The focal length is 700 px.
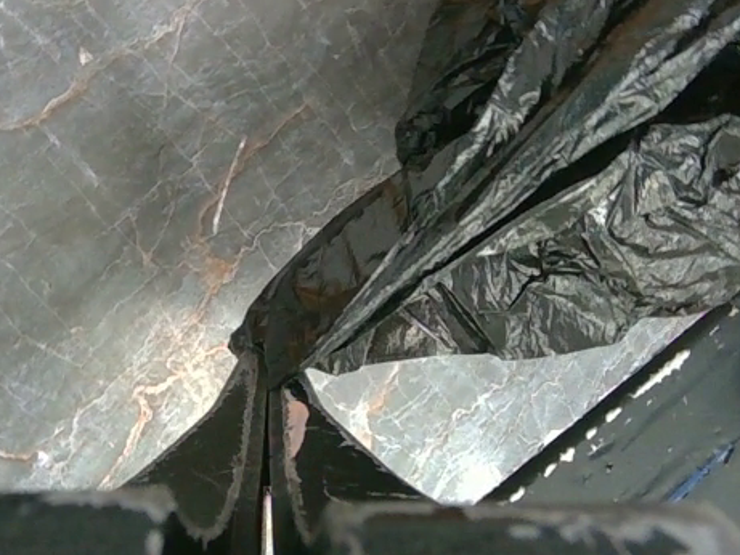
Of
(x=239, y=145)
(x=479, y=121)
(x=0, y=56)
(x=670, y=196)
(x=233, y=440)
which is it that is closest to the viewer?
(x=233, y=440)

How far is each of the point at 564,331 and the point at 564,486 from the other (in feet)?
0.604

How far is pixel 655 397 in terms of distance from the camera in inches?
13.93

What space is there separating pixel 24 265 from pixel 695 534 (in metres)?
0.194

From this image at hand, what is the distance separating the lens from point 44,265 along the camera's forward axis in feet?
0.631

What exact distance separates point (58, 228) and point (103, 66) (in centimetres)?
5.1

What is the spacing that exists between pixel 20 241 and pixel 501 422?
20.2cm

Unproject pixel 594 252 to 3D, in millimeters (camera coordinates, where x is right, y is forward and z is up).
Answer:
(46, 153, 5)

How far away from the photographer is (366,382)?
0.847 feet

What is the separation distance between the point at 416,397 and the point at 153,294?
112 millimetres

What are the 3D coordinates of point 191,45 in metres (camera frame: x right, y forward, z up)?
(-0.058, 0.217, 0.075)

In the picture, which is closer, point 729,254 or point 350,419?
point 729,254

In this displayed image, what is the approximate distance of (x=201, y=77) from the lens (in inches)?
8.64

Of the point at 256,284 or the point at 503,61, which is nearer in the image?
the point at 503,61

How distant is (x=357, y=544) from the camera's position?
32mm

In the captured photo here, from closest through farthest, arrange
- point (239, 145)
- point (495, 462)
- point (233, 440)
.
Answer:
point (233, 440), point (239, 145), point (495, 462)

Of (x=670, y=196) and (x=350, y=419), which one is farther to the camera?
(x=350, y=419)

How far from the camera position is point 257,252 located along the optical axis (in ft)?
0.762

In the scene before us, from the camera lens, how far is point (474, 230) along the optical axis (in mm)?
139

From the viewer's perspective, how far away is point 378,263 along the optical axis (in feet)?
0.443

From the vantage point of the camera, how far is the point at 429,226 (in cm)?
13.6

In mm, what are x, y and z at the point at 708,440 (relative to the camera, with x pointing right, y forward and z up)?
(170, 377, -83)

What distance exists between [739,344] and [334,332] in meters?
0.325
